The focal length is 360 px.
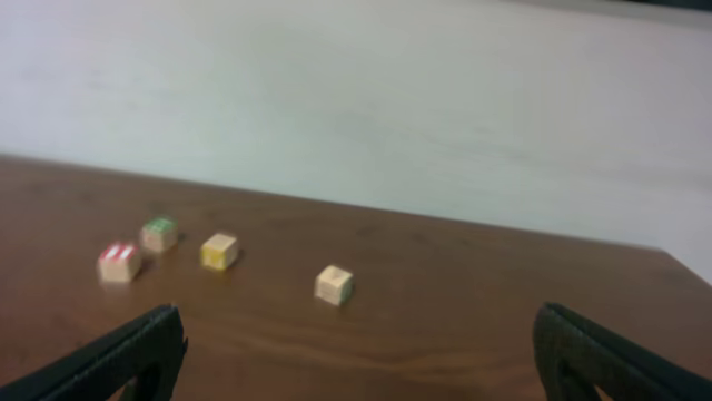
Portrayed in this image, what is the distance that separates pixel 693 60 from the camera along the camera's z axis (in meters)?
0.55

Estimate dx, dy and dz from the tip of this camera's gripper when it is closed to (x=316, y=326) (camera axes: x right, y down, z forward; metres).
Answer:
(-0.038, 0.100, 0.284)

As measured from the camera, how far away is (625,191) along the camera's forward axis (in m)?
0.62

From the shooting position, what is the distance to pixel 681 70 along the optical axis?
0.55m

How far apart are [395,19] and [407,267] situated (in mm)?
376

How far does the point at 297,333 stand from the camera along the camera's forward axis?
0.37m

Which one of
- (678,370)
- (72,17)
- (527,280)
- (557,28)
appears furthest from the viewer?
(72,17)

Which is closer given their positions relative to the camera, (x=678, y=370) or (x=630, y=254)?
(x=678, y=370)

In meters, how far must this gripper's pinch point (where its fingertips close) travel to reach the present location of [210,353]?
0.29

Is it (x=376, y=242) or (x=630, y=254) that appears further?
(x=630, y=254)

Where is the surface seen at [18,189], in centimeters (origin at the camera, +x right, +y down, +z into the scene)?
(-51.6, -1.4, 55.2)

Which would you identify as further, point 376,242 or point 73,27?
point 73,27

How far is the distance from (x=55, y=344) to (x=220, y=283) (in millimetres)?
154

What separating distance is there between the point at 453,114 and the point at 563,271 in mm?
297

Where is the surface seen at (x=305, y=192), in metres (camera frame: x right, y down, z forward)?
(-0.088, -0.013, 0.674)

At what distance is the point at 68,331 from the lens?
335 mm

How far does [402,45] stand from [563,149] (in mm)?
324

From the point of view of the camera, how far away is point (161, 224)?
0.46 m

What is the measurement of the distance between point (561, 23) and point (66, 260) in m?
0.74

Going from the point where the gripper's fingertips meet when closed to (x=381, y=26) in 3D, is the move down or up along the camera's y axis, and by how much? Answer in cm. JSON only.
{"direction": "up", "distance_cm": 30.4}

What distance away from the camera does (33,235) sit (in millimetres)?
456

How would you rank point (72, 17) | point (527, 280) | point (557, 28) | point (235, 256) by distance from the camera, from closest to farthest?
point (235, 256) → point (527, 280) → point (557, 28) → point (72, 17)

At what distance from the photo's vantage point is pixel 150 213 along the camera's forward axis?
1.763ft

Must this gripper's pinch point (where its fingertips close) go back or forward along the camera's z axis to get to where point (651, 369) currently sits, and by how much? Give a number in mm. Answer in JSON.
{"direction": "back", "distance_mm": 34}

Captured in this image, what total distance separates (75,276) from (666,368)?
501 mm

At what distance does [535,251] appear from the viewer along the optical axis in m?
0.58

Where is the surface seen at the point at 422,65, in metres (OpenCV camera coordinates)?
(0.111, -0.214, 0.576)
